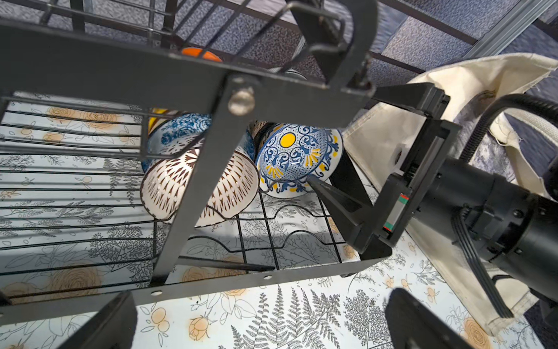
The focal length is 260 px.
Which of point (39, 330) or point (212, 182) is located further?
point (39, 330)

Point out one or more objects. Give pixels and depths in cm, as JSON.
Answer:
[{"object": "blue-and-white floral bowl", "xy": [182, 129], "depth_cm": 21.9}]

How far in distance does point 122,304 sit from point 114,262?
0.183 metres

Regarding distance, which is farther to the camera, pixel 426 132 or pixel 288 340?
pixel 288 340

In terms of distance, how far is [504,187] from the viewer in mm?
189

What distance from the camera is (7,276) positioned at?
20.3cm

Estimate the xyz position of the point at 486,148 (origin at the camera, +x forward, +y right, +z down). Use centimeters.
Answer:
(42.8, 32.1, -4.1)

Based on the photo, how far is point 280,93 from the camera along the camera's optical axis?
0.257 ft

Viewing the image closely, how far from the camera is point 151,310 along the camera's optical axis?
23.8 centimetres

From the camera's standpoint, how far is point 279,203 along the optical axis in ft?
1.189

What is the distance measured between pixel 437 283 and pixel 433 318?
407mm

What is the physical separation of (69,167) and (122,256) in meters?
0.113

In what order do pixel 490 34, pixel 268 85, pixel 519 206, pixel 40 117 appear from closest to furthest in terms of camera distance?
pixel 268 85, pixel 519 206, pixel 40 117, pixel 490 34

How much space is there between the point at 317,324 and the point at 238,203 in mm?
153

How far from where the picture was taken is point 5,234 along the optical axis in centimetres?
21.4

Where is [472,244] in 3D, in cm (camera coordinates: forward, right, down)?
(19.3, 13.3, 4.4)

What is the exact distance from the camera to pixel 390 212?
214 mm

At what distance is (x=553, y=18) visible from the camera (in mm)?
506
